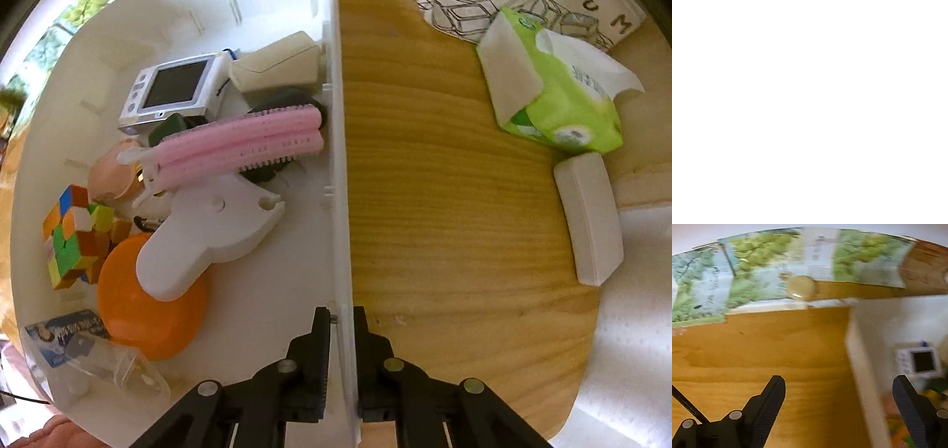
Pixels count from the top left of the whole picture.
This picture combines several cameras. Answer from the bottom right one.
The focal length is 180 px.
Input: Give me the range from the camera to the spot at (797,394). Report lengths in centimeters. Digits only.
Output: 26.2
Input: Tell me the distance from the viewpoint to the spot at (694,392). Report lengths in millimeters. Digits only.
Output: 255
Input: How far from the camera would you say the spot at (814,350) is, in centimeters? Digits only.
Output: 28.8
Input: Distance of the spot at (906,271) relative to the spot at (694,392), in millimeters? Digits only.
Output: 505
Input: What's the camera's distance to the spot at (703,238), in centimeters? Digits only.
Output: 24.3
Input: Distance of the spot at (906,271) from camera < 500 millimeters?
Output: yep
